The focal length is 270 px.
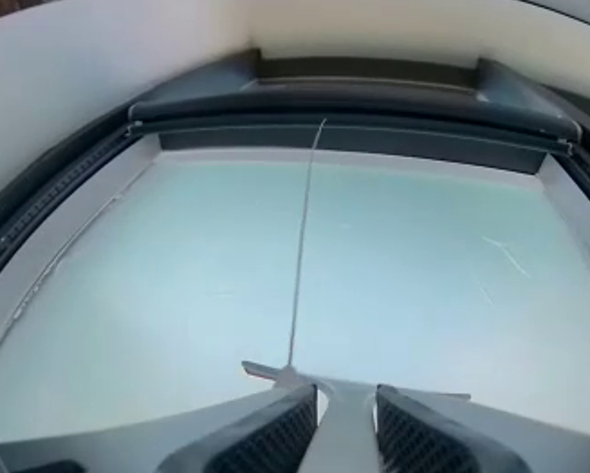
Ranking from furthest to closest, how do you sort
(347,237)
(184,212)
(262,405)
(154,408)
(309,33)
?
(309,33)
(184,212)
(347,237)
(154,408)
(262,405)

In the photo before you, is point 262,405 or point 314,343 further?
point 314,343

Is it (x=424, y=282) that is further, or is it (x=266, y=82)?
(x=266, y=82)

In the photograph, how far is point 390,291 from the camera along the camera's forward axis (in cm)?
25.3

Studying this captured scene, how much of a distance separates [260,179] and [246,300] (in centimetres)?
22.7

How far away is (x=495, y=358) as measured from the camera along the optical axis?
0.182 meters

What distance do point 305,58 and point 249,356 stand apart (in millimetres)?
1105

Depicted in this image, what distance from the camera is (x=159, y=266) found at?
327 mm

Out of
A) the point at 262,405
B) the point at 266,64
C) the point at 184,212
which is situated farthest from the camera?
the point at 266,64

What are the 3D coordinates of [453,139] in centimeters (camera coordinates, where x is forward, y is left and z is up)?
(37.7, -24.8, 16.0)

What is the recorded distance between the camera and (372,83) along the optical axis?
36.41 inches

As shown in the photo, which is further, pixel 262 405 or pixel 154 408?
pixel 154 408

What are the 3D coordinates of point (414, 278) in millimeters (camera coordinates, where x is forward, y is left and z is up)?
(259, -121, -44)

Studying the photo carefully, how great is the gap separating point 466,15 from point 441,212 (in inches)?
37.49

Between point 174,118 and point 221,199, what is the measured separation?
8.05 inches

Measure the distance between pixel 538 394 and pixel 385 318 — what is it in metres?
0.153

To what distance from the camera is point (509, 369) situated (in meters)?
0.171

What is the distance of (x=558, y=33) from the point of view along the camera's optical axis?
1.934 ft

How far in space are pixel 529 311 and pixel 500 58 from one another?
1.079 m

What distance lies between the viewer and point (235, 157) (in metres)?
0.503

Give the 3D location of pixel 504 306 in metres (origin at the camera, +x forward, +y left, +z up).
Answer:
(0.215, -0.205, -0.069)

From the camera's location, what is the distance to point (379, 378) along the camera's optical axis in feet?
0.635

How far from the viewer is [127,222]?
40.9 cm
